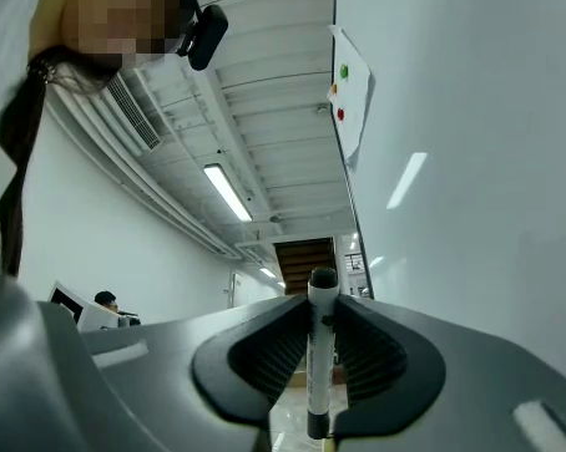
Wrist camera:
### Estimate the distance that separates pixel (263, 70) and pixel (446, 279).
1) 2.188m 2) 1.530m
2

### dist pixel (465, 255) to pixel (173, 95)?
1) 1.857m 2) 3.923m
1

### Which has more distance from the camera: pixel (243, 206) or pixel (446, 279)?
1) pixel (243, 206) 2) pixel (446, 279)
1

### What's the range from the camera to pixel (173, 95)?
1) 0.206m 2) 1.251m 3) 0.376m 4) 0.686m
2

